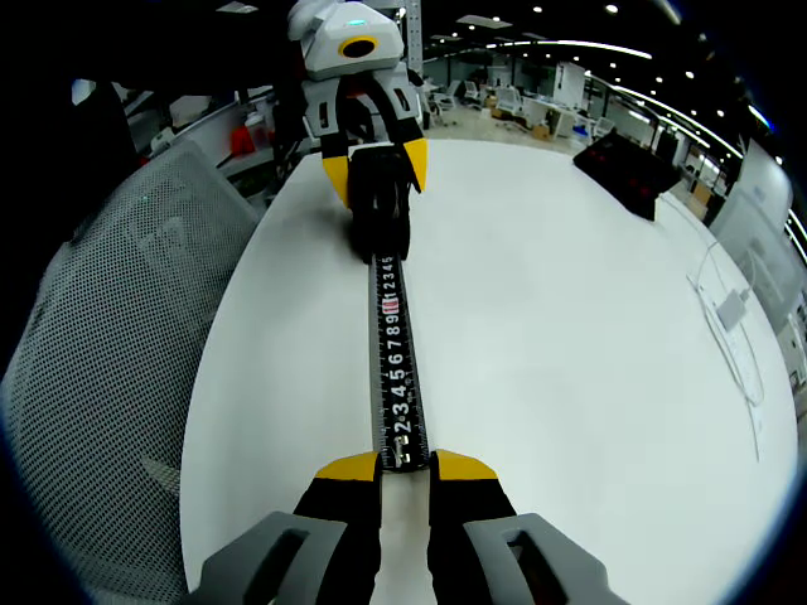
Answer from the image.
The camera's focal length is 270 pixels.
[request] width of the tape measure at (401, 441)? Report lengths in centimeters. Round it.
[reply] Best guess: 3 cm.
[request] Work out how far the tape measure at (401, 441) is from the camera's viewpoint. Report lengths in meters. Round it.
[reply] It's about 0.12 m away.
